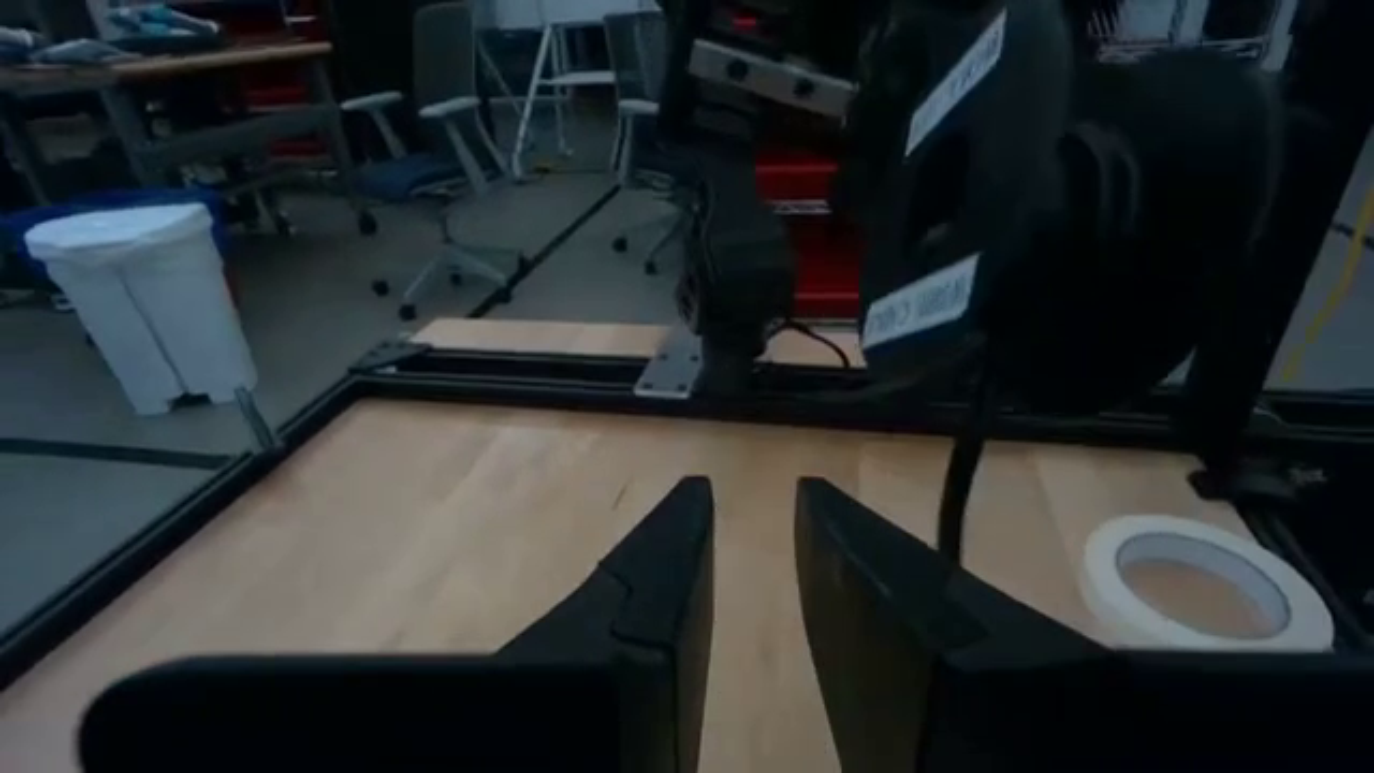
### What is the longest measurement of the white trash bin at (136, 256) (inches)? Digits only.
23.8

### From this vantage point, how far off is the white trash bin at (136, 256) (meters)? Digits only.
1.997

